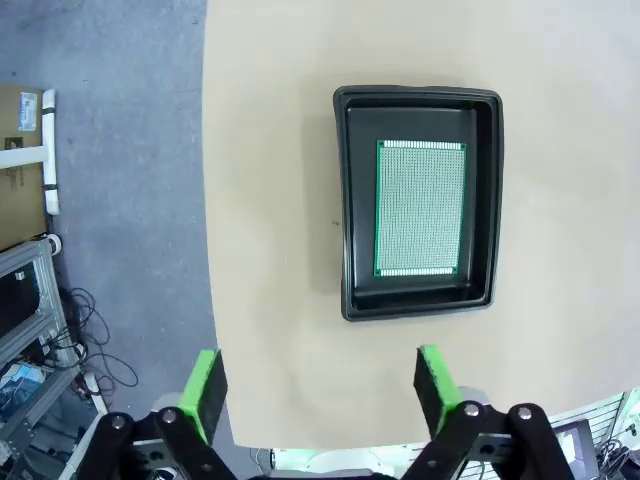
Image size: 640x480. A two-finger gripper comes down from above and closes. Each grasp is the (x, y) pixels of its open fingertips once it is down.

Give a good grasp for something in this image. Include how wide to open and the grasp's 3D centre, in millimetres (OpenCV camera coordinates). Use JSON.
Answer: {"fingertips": [[320, 161], [360, 164]], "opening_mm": 33, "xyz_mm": [17, -66, 285]}

